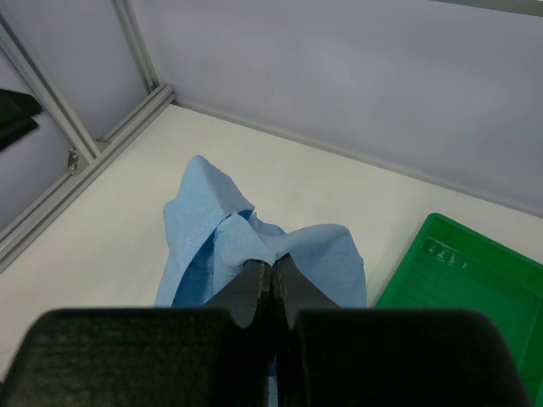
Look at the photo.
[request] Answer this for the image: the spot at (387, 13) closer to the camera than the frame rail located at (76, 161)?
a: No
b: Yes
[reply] b
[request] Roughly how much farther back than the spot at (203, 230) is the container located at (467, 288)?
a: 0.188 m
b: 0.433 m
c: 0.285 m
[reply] b
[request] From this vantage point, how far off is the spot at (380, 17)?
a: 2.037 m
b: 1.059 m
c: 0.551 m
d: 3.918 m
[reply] c
